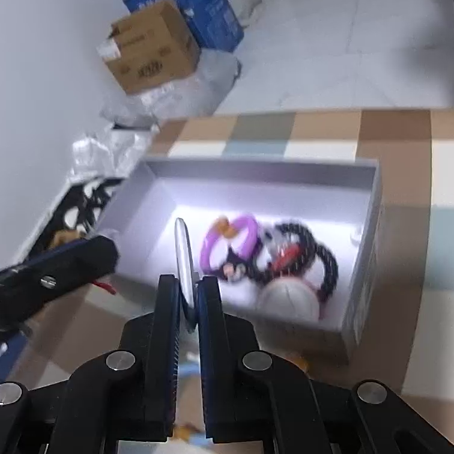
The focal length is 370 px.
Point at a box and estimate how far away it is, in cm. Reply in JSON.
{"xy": [150, 48], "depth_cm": 107.7}
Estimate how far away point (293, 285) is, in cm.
20.6
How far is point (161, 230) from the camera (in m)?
0.31
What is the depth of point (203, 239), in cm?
27.6
